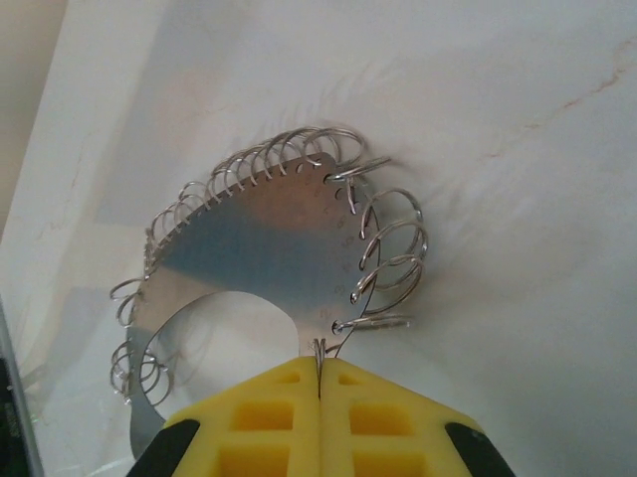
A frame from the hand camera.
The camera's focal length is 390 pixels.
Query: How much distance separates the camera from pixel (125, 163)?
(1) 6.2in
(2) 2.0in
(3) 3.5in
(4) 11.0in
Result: 4
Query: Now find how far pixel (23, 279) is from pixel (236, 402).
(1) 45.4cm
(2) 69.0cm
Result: 1
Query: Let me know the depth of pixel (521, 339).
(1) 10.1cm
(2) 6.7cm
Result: 1
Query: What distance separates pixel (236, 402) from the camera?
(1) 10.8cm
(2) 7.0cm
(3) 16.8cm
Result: 2
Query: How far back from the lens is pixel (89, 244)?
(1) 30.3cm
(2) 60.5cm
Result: 1
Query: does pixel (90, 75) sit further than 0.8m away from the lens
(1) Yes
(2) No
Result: 2
